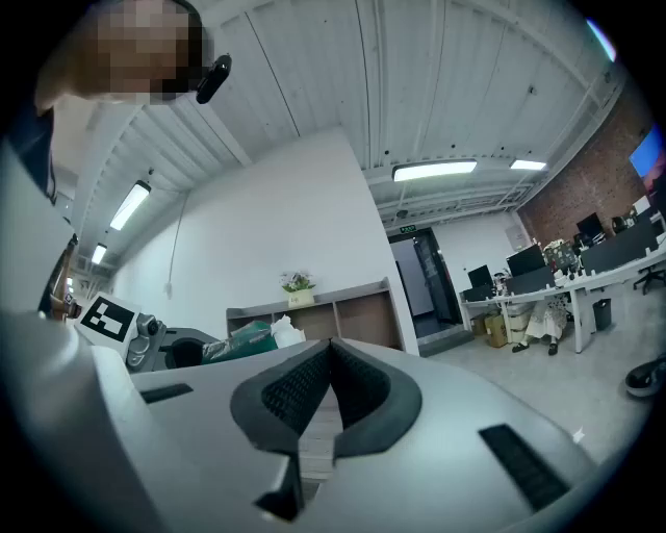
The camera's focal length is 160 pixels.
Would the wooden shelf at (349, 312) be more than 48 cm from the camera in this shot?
Yes.
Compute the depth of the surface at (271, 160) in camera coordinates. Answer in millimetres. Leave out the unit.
1307
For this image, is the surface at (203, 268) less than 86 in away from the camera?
Yes.
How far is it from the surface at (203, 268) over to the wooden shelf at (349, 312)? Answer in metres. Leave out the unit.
1.223
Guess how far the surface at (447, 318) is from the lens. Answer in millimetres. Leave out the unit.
3177
